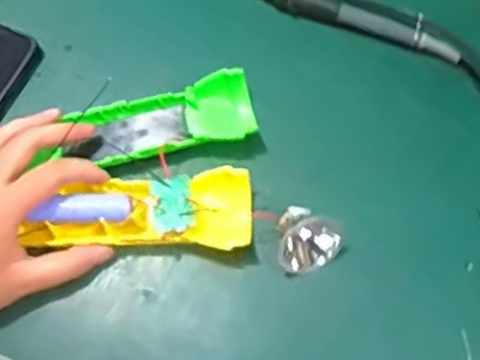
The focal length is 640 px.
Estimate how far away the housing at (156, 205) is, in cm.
41.3
